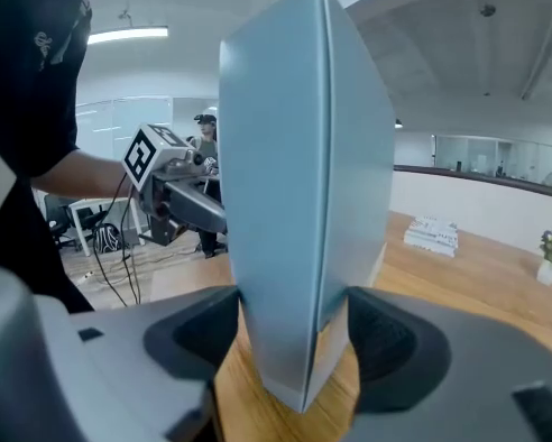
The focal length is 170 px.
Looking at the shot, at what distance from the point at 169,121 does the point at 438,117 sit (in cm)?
668.0

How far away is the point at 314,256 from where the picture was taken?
65mm

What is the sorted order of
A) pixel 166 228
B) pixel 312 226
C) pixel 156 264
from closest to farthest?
pixel 312 226
pixel 166 228
pixel 156 264

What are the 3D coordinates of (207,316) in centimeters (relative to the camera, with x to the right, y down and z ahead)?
(-3.1, 4.2, 6.9)

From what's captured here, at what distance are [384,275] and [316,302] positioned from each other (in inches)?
14.58

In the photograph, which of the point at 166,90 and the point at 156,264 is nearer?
the point at 156,264

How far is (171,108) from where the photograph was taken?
2.307 metres

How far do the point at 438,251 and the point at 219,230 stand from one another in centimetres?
59.1

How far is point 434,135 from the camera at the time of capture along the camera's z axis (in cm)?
342.7

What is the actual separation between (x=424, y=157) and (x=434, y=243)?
18.992 ft

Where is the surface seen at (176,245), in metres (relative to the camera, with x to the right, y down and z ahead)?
(-1.397, 0.357, 2.254)

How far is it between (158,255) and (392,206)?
98.72 inches

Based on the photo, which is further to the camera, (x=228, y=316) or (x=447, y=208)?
(x=447, y=208)

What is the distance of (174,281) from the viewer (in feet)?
1.211

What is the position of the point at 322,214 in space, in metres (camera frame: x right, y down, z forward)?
(0.017, -0.002, 0.061)

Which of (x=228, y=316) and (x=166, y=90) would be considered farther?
(x=166, y=90)

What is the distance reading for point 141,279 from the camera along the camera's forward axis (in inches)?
61.69

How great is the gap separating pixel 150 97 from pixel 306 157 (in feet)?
11.589

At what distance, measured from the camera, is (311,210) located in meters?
0.061

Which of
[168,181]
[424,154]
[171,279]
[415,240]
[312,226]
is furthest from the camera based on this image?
[424,154]

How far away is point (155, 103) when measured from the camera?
2.153 metres

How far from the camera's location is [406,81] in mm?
2838

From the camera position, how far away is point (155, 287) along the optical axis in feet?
1.121
